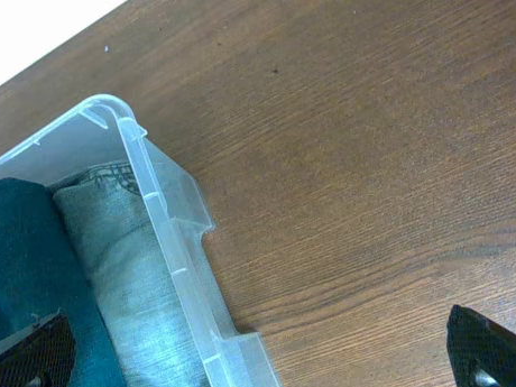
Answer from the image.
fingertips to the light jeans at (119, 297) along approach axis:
0.153m.
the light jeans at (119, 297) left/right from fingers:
Left: 0.099m.
